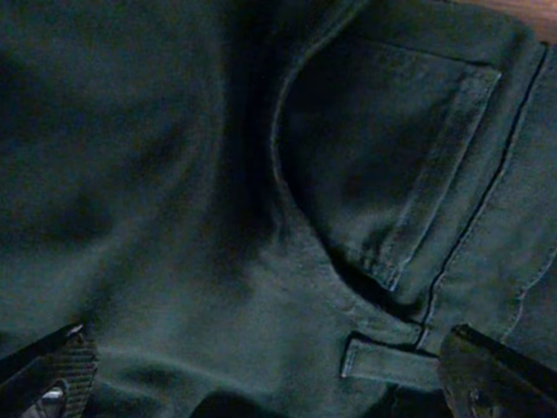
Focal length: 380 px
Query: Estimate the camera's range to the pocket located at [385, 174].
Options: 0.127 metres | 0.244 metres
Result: 0.127 metres
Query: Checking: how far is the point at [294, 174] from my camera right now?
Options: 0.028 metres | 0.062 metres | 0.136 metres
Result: 0.136 metres
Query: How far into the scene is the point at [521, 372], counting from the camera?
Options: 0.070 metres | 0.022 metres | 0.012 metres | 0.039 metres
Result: 0.070 metres
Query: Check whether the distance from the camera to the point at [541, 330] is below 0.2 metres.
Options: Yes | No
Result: Yes
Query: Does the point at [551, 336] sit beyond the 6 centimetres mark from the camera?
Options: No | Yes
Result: Yes
